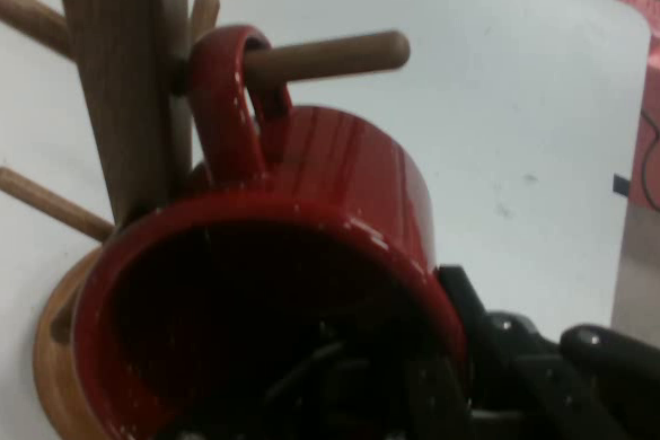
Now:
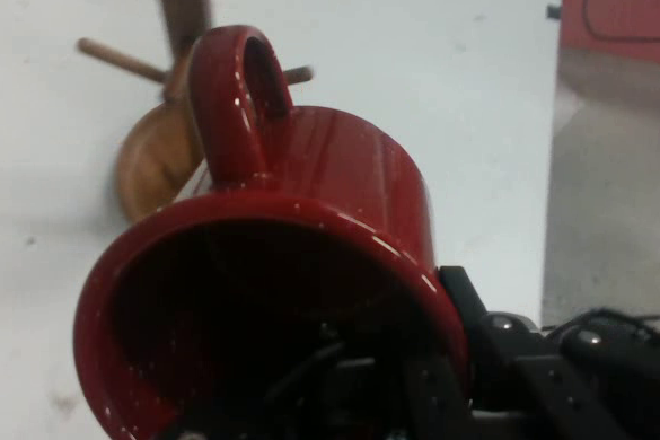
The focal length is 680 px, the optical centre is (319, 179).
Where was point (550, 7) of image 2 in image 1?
[617, 177]
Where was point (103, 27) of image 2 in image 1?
[69, 123]
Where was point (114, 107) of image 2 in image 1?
[57, 228]
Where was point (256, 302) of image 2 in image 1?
moved
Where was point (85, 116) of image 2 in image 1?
[16, 235]
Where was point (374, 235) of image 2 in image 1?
moved
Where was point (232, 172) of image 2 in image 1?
moved
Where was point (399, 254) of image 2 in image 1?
moved
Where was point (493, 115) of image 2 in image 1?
[538, 309]
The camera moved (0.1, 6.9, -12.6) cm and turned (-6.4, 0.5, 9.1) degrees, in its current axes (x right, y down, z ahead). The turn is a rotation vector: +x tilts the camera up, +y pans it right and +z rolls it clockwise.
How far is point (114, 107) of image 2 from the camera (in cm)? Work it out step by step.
In image 1: (57, 228)
Lens distortion: small
Without the rotation = (57, 228) rotated by (6.4, -0.5, -9.1) degrees = (57, 194)
Shift in y = 194 - 107 = 87 px
Pixels from centre = 194 - 179 = 15 px
Depth = (focal length * move down - pixels from centre * move ahead) / shift = (680 * 6.9 - 15 * (-12.6)) / 87 = (4692 - (-189)) / 87 = 4881 / 87 = 56.1 cm
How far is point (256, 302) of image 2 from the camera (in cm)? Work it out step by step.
In image 1: it moved, so can't triangulate
Depth by eye: about 20.6 cm
